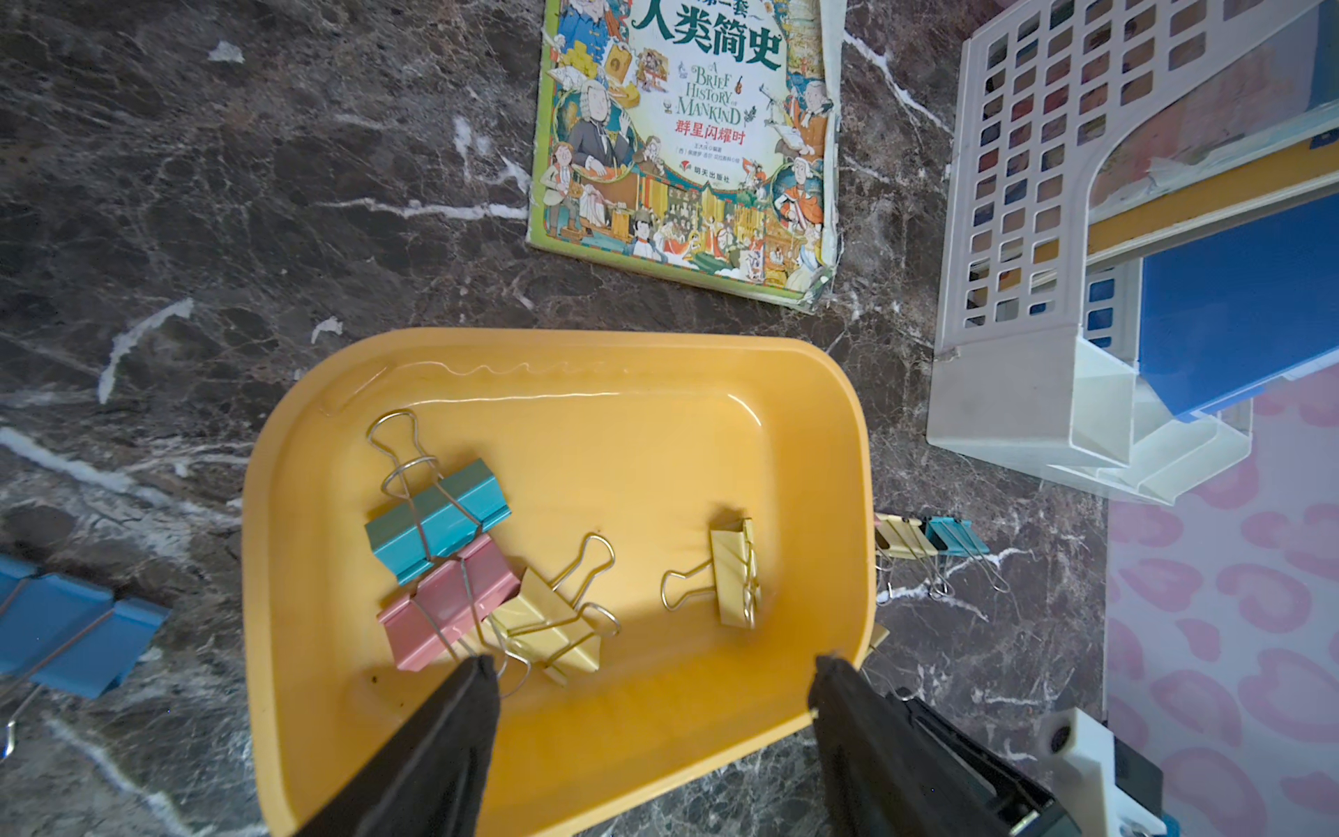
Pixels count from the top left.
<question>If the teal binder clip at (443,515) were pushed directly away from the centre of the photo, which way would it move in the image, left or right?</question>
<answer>left</answer>
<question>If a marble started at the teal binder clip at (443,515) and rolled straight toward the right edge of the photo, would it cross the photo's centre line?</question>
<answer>yes</answer>
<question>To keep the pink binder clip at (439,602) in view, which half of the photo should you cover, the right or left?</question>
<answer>right</answer>
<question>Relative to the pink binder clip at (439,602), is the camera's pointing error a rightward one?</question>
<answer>yes</answer>
